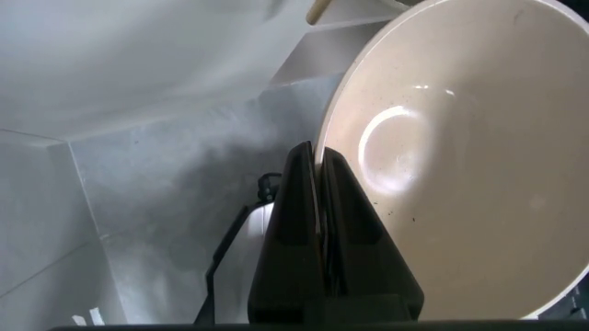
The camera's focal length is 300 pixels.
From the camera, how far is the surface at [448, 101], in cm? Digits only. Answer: 18.3
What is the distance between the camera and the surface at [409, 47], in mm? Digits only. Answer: 150
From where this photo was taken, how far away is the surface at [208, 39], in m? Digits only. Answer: 0.324
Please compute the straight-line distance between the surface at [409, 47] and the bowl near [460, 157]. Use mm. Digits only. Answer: 84
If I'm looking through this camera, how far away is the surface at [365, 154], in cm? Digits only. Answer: 18.9
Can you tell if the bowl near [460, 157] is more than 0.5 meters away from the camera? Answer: no
